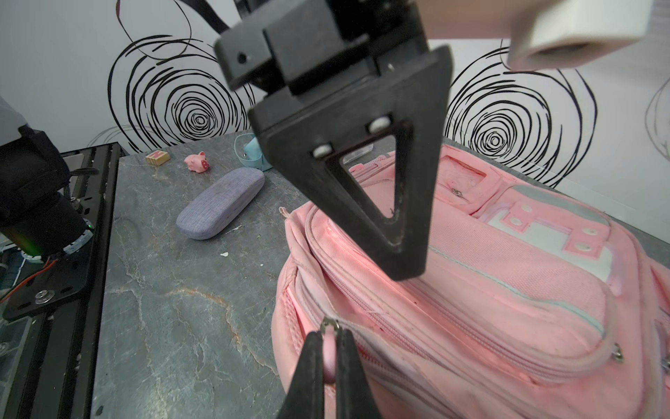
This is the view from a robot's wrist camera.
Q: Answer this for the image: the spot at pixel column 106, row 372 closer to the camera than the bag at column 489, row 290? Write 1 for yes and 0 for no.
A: 0
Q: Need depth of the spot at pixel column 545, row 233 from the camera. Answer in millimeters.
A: 267 mm
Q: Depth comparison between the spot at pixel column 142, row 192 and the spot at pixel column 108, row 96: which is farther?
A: the spot at pixel column 108, row 96
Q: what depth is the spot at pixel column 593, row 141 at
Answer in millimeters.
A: 416 mm
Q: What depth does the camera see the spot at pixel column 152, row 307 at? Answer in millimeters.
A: 267 mm
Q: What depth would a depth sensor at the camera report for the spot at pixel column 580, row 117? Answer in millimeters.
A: 423 mm
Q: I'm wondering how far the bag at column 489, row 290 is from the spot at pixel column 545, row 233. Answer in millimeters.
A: 183 mm
